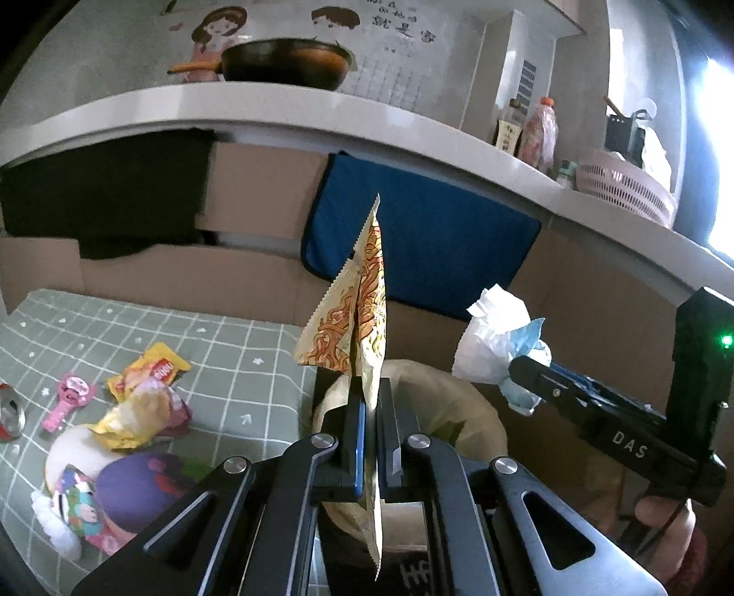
Seen from the camera, which is farther off, the green checked table @ (229, 366) or the empty noodle-snack wrapper @ (362, 312)?
Answer: The green checked table.
Is the trash bin @ (482, 412) more distant from the camera than 20 centimeters? (Y/N)
Answer: Y.
Using depth, how far is the trash bin @ (482, 412) from the hanging blue cloth @ (436, 239)? Roughly is fine.
Answer: 25 centimeters.
Is the hanging blue cloth @ (436, 239) less than 30 centimeters out from the lens? (Y/N)
Answer: N.
I'd like the distance from the camera to the white counter @ (320, 119). Roughly is fine.
Answer: 28 centimeters.
Distance between the surface at (436, 183) and the green checked table @ (229, 366) please
Roughly is fine.
Answer: 37 centimeters.
